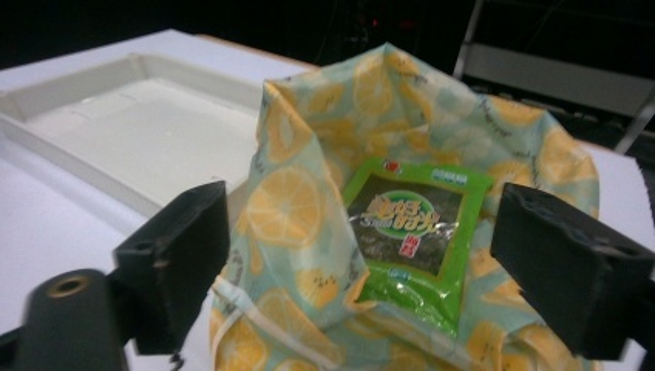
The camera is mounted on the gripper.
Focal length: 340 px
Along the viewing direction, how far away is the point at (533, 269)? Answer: I'd estimate 7.6 centimeters.
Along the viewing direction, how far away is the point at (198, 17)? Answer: I'd estimate 135.4 centimeters.
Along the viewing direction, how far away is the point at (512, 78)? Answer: I'd estimate 165.7 centimeters.
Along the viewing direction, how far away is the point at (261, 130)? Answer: I'd estimate 22.9 centimeters.
